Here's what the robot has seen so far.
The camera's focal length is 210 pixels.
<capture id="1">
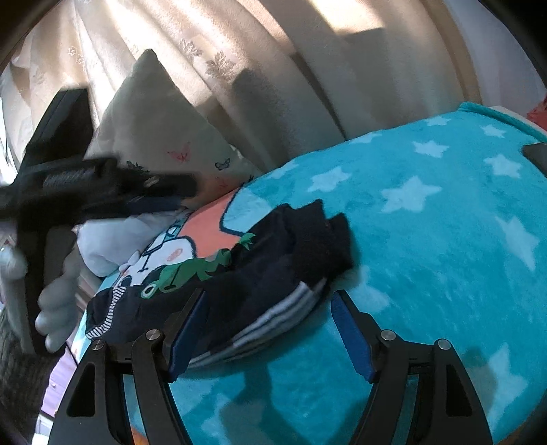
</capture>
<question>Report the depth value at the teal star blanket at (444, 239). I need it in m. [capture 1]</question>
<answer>Somewhere near 0.108m.</answer>
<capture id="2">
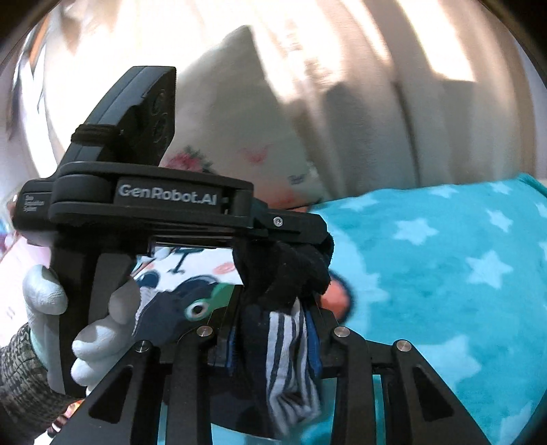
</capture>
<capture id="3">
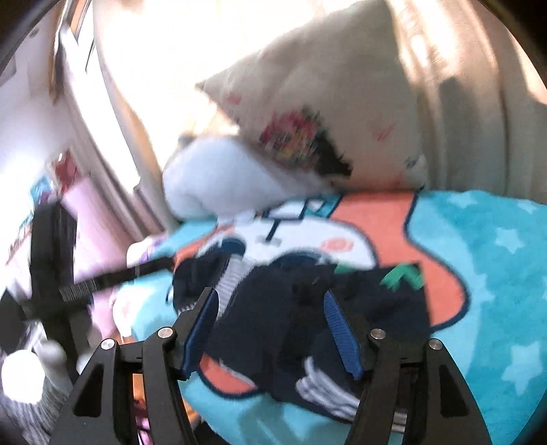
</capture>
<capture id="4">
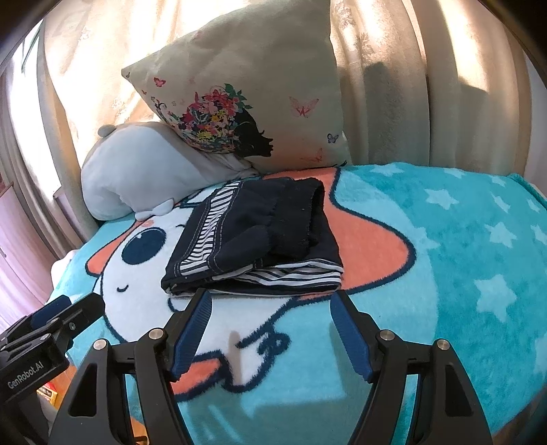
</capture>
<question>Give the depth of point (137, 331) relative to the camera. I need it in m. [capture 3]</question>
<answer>Maybe 0.293m.</answer>
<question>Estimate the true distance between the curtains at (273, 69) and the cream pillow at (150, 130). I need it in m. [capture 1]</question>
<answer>Close to 0.219m.</answer>
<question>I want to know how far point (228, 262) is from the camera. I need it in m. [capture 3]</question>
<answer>Its depth is about 0.292m.</answer>
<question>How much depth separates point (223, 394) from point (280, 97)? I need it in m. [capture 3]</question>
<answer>0.083m, approximately.</answer>
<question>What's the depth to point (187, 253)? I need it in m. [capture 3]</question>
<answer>Around 0.427m.</answer>
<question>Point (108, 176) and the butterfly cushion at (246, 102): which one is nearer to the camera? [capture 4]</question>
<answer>Closer: the butterfly cushion at (246, 102)</answer>
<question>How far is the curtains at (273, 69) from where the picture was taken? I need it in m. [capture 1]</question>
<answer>0.259m or so.</answer>
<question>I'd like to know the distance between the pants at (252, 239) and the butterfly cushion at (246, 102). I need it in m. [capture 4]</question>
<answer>roughly 0.207m</answer>
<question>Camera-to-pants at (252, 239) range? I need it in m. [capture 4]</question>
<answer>I'd estimate 0.162m.</answer>
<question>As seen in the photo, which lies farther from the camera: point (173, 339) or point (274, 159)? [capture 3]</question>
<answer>Point (274, 159).</answer>
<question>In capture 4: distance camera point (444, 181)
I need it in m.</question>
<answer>Roughly 0.247m.</answer>
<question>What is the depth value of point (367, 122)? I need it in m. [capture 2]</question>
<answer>Its depth is about 0.269m.</answer>
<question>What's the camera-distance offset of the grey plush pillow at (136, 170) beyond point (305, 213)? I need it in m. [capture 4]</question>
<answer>My estimate is 0.138m.</answer>
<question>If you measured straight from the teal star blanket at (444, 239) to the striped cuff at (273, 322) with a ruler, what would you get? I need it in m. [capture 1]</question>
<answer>Close to 0.126m.</answer>
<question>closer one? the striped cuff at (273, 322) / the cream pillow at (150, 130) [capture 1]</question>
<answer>The closer one is the striped cuff.</answer>
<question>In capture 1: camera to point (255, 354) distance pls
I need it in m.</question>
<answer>Approximately 0.127m.</answer>
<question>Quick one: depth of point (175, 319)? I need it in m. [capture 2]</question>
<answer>0.218m or so.</answer>
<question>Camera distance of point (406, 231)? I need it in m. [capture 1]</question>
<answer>That's 0.133m.</answer>
